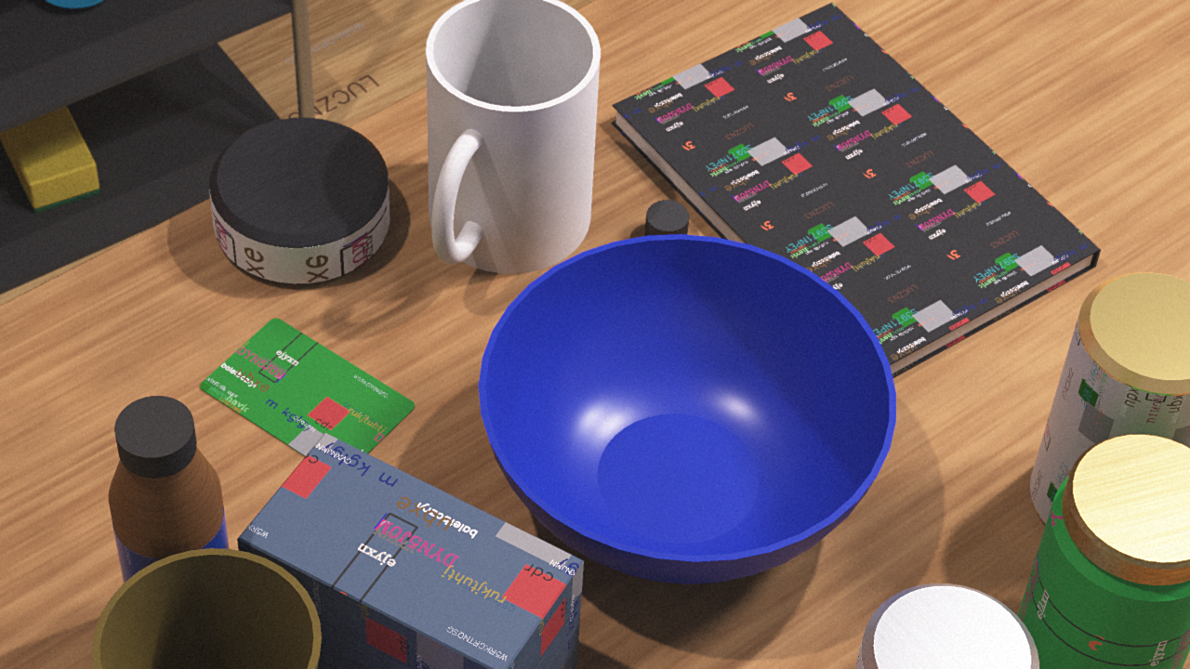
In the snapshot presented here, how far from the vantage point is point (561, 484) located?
1.08 m

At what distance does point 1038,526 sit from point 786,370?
0.434 feet

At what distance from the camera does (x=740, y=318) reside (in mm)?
1119

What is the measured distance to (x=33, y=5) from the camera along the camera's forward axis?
2.17 metres

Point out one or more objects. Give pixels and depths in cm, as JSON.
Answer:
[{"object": "box", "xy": [416, 570], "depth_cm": 97.1}, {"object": "bowl", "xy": [686, 406], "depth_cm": 112.2}]

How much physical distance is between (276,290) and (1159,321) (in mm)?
414

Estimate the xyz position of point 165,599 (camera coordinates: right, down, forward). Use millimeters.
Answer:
(-169, 104, 962)

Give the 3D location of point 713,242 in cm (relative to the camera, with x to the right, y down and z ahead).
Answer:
(5.3, -4.2, 110.4)

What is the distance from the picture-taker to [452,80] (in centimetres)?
116.4

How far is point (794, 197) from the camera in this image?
1.20m

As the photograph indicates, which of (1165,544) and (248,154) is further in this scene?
(248,154)

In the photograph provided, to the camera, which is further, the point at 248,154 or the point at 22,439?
the point at 248,154

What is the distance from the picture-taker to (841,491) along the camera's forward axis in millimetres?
1060

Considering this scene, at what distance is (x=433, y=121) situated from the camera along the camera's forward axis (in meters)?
1.13

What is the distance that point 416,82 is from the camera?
241.0cm

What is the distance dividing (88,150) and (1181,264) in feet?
4.49

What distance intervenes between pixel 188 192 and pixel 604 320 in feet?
4.09
